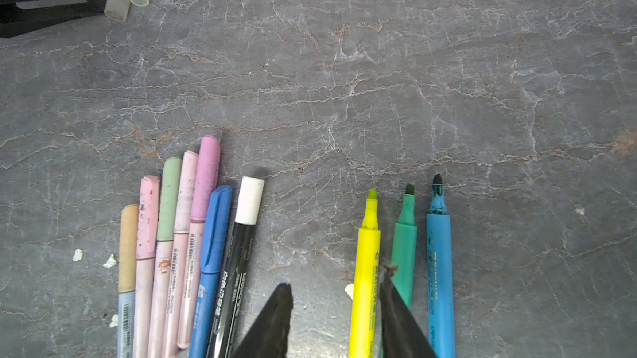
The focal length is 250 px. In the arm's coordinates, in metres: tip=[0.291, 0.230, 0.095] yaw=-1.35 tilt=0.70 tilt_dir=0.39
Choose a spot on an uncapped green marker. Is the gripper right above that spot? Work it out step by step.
Uncapped green marker: pixel (405, 238)
Going straight down, the gripper lands at: (346, 260)
Error right in the image ≈ 0.039 m
Error up in the image ≈ 0.015 m
Image right, in the arm's axes = (cos(yaw), sin(yaw)) = (cos(-1.35), sin(-1.35)) = (0.219, -0.976)
Image up, in the arm's axes = (-sin(yaw), cos(yaw)) = (0.976, 0.219)
Move = error right * image right + error up * image up = 0.039 * (0.219, -0.976) + 0.015 * (0.976, 0.219) = (0.023, -0.035) m
Target = tip + move = (0.291, 0.230) + (0.023, -0.035) = (0.314, 0.195) m
Distance to move = sqrt(0.023^2 + (-0.035)^2) = 0.042 m
Lined up (within 0.02 m)? 0.042 >= 0.02, so no
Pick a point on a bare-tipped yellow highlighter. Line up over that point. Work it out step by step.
Bare-tipped yellow highlighter: pixel (368, 268)
Going straight down, the gripper lands at: (346, 260)
Error right in the image ≈ 0.015 m
Error up in the image ≈ -0.002 m
Image right, in the arm's axes = (cos(yaw), sin(yaw)) = (cos(-1.35), sin(-1.35)) = (0.219, -0.976)
Image up, in the arm's axes = (-sin(yaw), cos(yaw)) = (0.976, 0.219)
Move = error right * image right + error up * image up = 0.015 * (0.219, -0.976) + (-0.002) * (0.976, 0.219) = (0.001, -0.015) m
Target = tip + move = (0.291, 0.230) + (0.001, -0.015) = (0.292, 0.215) m
Distance to move = sqrt(0.001^2 + (-0.015)^2) = 0.015 m
Lined up to begin with (within 0.02 m)? 0.015 < 0.02, so yes
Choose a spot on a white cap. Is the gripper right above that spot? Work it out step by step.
White cap: pixel (249, 201)
Going straight down, the gripper lands at: (346, 260)
Error right in the image ≈ -0.068 m
Error up in the image ≈ 0.039 m
Image right, in the arm's axes = (cos(yaw), sin(yaw)) = (cos(-1.35), sin(-1.35)) = (0.219, -0.976)
Image up, in the arm's axes = (-sin(yaw), cos(yaw)) = (0.976, 0.219)
Move = error right * image right + error up * image up = -0.068 * (0.219, -0.976) + 0.039 * (0.976, 0.219) = (0.023, 0.075) m
Target = tip + move = (0.291, 0.230) + (0.023, 0.075) = (0.314, 0.305) m
Distance to move = sqrt(0.023^2 + 0.075^2) = 0.078 m
Lined up (within 0.02 m)? 0.078 >= 0.02, so no
